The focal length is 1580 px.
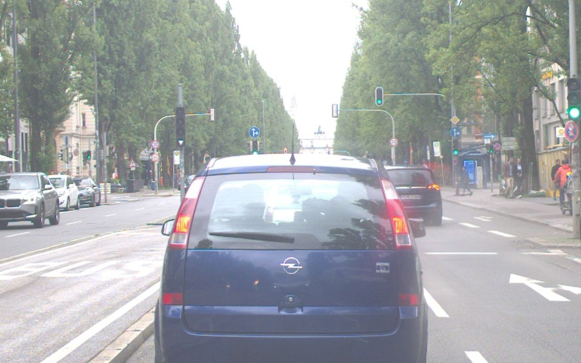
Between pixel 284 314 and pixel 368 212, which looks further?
pixel 368 212

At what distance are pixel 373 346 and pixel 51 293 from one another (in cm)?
933

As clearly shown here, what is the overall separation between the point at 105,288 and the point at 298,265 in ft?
32.4

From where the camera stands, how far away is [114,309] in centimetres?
1583

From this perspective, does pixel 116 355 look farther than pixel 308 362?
Yes

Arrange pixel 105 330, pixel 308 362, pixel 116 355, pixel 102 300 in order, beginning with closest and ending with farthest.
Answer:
1. pixel 308 362
2. pixel 116 355
3. pixel 105 330
4. pixel 102 300

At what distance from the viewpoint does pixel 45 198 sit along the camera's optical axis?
46.1 meters

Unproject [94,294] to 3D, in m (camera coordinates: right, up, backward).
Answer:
(-2.21, -1.26, -17.93)

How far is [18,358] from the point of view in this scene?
12056 mm

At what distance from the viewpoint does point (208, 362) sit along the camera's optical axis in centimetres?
898

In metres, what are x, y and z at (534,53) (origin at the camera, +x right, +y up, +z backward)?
(9.38, 4.90, -60.69)

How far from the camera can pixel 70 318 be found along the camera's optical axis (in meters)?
15.1

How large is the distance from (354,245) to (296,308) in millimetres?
524

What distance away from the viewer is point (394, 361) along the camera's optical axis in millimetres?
9006

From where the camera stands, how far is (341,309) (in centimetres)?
896

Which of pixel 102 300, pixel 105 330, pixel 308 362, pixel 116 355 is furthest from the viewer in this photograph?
pixel 102 300

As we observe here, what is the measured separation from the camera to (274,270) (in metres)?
9.00

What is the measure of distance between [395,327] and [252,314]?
0.83 metres

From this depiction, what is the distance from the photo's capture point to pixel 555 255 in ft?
89.3

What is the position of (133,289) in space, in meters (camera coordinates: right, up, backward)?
(-1.82, -1.24, -18.44)

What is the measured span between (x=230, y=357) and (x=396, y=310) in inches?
38.7

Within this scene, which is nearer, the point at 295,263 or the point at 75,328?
the point at 295,263

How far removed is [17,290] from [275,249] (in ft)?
31.6
